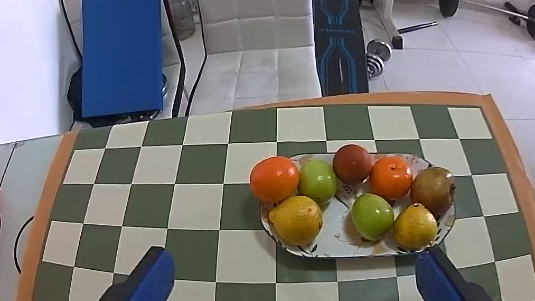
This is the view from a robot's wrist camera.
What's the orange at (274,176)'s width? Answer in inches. 2.4 inches
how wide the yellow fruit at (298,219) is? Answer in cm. 6.1 centimeters
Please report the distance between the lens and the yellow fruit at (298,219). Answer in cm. 38.3 centimeters
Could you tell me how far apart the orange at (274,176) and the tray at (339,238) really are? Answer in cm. 12.2 centimeters
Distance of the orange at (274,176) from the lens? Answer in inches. 15.9 inches
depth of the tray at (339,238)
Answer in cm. 42.5 centimeters
